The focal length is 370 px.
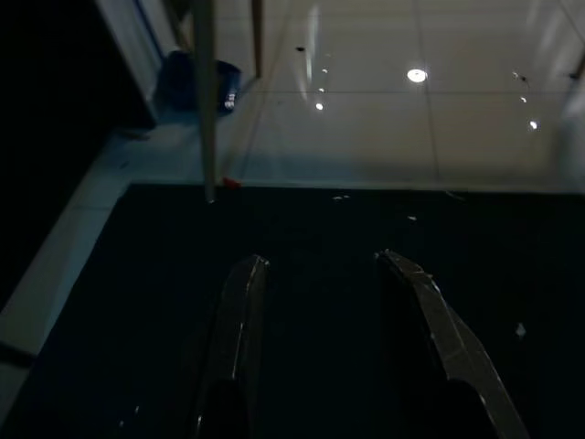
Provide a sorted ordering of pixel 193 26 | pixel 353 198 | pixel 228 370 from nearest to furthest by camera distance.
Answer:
pixel 228 370 → pixel 193 26 → pixel 353 198

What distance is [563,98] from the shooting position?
121.1 centimetres

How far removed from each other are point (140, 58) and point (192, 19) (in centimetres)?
53.6

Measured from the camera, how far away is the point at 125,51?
1137mm

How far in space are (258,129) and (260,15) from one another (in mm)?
353

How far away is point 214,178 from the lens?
1019 millimetres

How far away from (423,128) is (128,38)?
3.130 ft

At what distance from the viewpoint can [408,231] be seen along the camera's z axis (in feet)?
3.15

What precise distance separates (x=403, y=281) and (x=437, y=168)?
1.08 meters

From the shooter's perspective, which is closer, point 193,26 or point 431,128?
point 193,26

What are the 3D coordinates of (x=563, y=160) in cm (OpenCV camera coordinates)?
(75.9, -16.1, 105.8)

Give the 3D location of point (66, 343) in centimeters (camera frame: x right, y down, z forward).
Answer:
(-54.4, 30.0, 89.2)

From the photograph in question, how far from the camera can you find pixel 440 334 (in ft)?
0.24

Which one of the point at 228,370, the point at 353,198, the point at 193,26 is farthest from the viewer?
the point at 353,198

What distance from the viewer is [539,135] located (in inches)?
44.27

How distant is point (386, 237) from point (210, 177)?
486 mm

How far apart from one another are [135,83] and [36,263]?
614 mm

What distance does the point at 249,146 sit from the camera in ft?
3.94

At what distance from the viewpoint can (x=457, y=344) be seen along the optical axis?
0.07 m

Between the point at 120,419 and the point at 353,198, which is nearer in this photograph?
the point at 120,419

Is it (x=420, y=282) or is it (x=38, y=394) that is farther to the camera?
(x=38, y=394)

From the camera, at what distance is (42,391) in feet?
2.76

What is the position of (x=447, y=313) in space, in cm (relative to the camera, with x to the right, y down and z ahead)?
(3.1, 2.0, 7.7)
